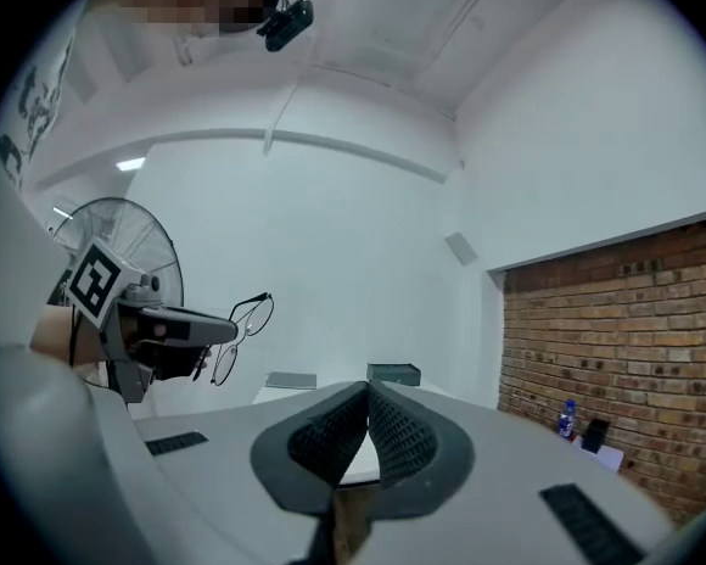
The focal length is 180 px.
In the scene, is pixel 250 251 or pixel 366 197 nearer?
pixel 250 251

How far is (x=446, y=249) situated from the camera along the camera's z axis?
1191mm

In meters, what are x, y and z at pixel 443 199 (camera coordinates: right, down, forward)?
(0.692, -0.652, 1.262)

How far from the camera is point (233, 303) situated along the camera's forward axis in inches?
34.22

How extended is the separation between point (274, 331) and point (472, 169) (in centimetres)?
181.4

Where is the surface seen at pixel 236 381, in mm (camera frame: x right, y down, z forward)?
(-612, 509, 809)

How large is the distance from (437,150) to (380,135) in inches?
20.35

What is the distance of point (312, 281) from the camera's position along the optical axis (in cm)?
97.2

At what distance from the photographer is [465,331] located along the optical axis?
1.091 m

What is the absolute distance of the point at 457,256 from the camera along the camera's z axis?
47.28 inches

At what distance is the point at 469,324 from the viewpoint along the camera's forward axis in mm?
1071

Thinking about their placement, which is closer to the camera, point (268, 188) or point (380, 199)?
point (268, 188)

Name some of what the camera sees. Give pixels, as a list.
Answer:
- glasses [246,330]

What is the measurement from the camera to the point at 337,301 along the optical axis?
3.227 ft

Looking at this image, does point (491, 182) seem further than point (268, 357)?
Yes

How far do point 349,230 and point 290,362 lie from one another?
79.5 centimetres

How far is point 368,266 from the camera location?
1051mm

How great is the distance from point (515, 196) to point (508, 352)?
100.6 cm
